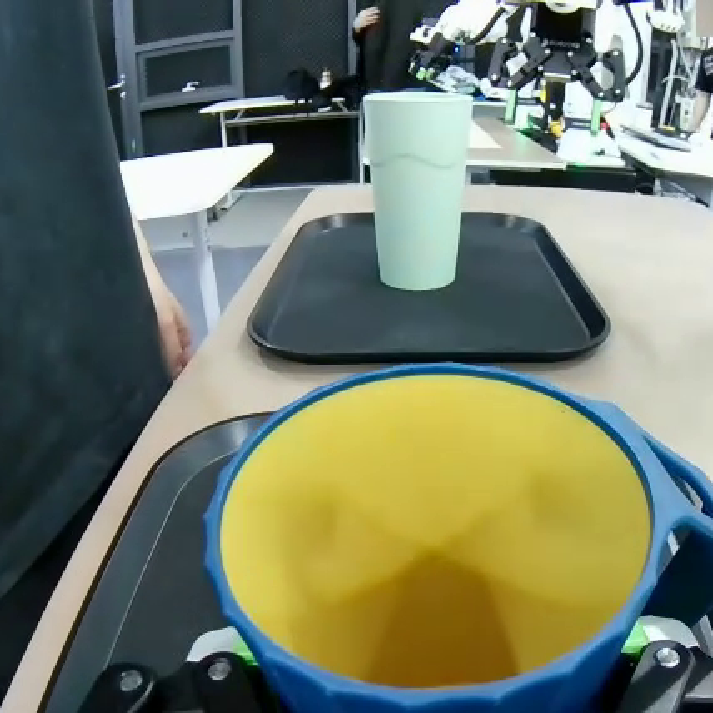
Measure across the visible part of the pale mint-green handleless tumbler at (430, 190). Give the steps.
Physical span ≈ 7.2 cm
Opposite edges: (373, 190), (463, 190)
Apparent span = 463 − 373 = 90 px
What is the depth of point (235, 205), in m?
4.054
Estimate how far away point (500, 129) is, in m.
2.189
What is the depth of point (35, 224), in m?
0.260
